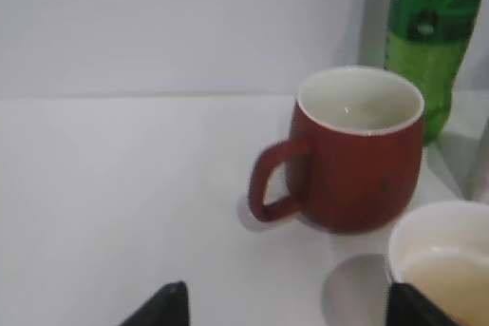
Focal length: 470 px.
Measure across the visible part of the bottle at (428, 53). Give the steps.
Physical size ≈ 5.4 cm
Endpoints: (386, 42), (459, 62)
Apparent size = √((459 - 386)² + (62 - 42)²) = 76 px
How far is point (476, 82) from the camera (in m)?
0.444
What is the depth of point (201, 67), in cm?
43.1
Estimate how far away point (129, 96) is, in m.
0.449
